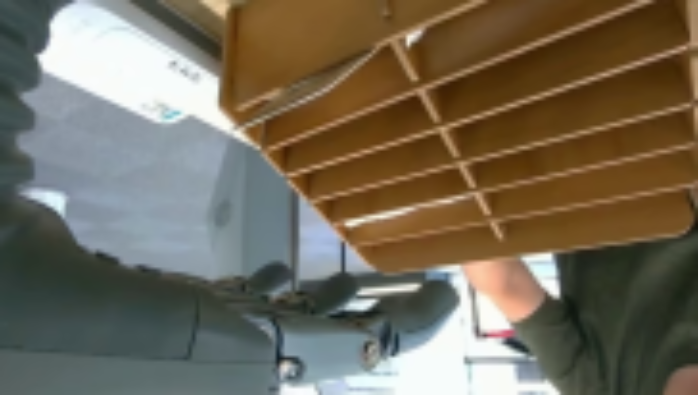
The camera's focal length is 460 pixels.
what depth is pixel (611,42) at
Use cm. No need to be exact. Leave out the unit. 19
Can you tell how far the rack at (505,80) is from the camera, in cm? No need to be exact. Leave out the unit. 21
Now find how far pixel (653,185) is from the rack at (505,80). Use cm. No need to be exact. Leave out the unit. 10
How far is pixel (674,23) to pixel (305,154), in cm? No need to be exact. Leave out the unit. 19
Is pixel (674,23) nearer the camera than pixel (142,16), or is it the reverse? pixel (674,23)
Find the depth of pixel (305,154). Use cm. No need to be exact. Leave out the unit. 28
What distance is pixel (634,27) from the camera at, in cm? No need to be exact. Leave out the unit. 18
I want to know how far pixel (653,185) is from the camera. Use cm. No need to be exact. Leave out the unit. 24
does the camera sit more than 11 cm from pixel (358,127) Yep.
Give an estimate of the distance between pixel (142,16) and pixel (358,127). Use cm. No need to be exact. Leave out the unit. 13
